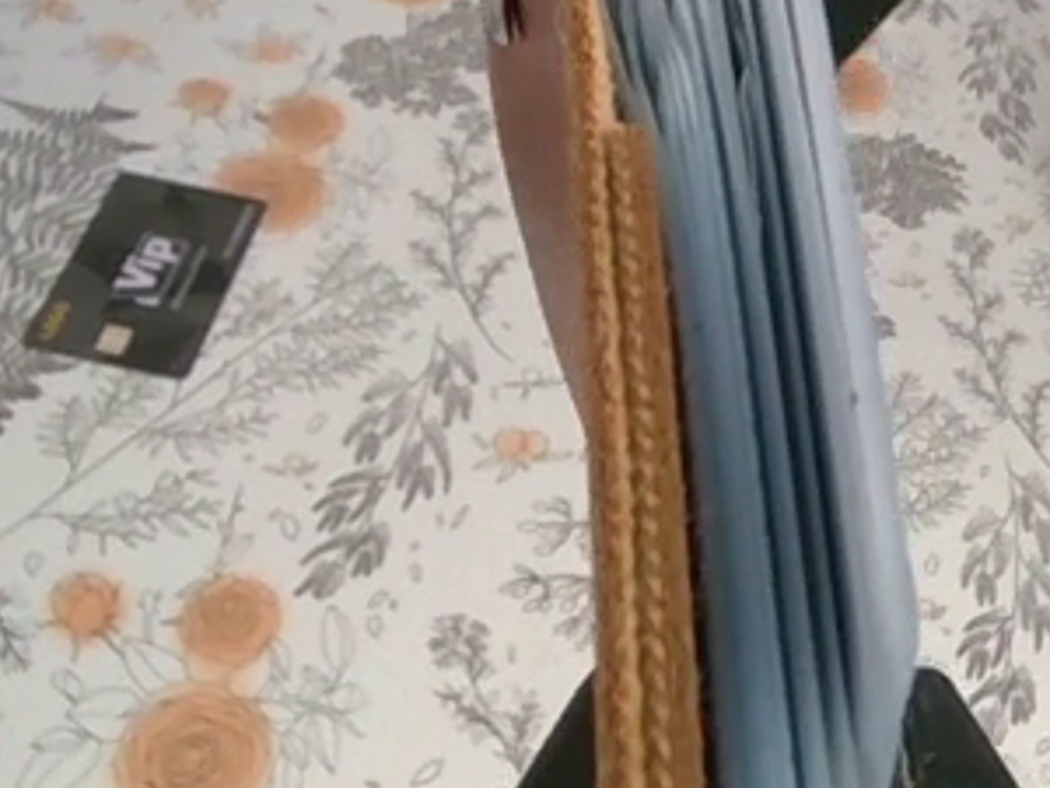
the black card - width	0.056m.
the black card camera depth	0.508m.
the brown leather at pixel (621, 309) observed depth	0.062m.
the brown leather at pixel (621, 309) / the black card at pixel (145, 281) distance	0.488m.
